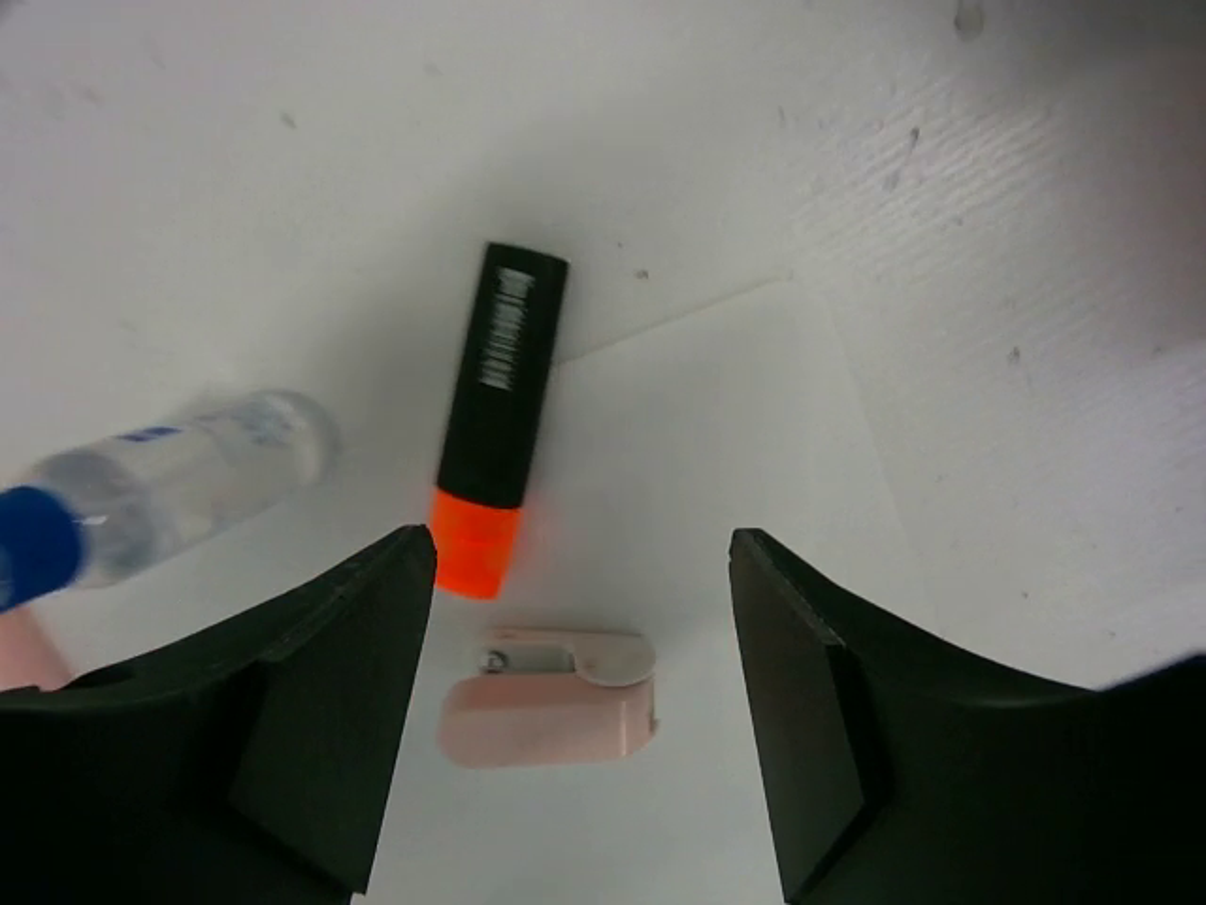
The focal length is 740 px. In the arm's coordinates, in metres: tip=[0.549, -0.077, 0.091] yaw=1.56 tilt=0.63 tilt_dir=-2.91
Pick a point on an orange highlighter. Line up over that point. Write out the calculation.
Orange highlighter: pixel (521, 283)
Spot straight below the gripper: (632, 451)
Offset right in the image ~ -0.029 m
Offset up in the image ~ 0.049 m
Image right, in the arm's axes = (cos(yaw), sin(yaw)) = (cos(1.56), sin(1.56)) = (0.011, 1.000)
Image up, in the arm's axes = (-sin(yaw), cos(yaw)) = (-1.000, 0.011)
Move = offset right * image right + offset up * image up = -0.029 * (0.011, 1.000) + 0.049 * (-1.000, 0.011) = (-0.049, -0.028) m
New position = tip + move = (0.549, -0.077) + (-0.049, -0.028) = (0.500, -0.105) m
Distance to move = sqrt((-0.049)**2 + (-0.028)**2) = 0.056 m
Lined up already (within 0.02 m)? 0.056 >= 0.02, so no
